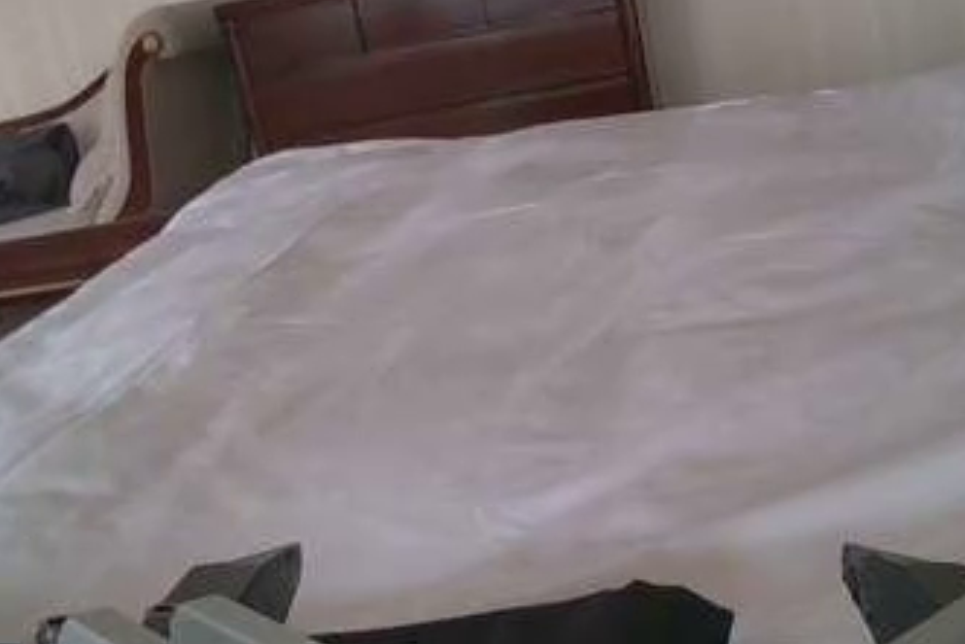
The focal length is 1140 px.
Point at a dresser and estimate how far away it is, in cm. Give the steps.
Location: (511, 33)
Edges: (240, 74), (638, 11)
Apparent size = √((638 - 240)² + (74 - 11)²) = 403 px
Physical size ≈ 113.6 cm
Distance from the camera = focal length × physical size / apparent size = 1140 × 113.6 / 403 = 321.3 cm
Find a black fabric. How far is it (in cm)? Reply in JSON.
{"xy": [13, 179], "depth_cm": 338.1}
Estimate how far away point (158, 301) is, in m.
1.101
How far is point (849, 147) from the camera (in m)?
1.154
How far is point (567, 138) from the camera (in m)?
1.493
